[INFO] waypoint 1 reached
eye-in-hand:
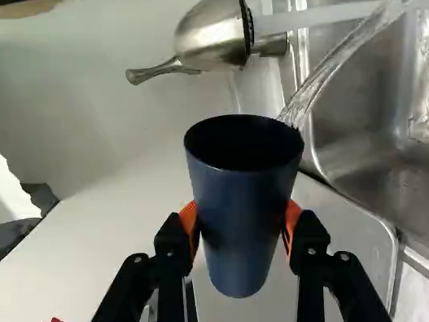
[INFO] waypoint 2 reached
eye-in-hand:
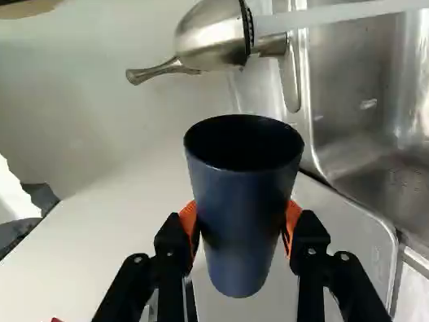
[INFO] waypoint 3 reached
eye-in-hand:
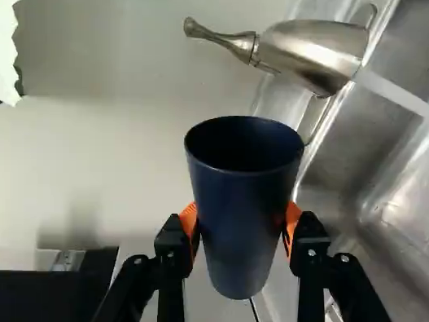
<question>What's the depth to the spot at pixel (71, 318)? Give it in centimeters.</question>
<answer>34.9 centimeters</answer>
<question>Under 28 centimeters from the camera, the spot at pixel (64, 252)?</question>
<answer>No</answer>
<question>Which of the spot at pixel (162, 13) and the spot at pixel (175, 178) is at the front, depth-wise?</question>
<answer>The spot at pixel (162, 13)</answer>
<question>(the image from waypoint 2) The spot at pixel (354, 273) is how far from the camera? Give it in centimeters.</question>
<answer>9.8 centimeters</answer>
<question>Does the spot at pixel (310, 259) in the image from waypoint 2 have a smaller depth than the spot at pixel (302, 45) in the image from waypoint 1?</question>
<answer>Yes</answer>
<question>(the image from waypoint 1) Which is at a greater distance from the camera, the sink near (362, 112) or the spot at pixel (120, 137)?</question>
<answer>The spot at pixel (120, 137)</answer>
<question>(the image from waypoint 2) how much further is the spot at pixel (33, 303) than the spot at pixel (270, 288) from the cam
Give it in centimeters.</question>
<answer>10.5 centimeters</answer>
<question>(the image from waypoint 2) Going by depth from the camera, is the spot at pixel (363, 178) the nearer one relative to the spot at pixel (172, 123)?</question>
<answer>Yes</answer>
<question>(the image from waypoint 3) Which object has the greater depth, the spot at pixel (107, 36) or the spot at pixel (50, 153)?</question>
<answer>The spot at pixel (50, 153)</answer>
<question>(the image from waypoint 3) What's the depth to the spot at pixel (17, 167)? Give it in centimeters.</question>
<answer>44.7 centimeters</answer>
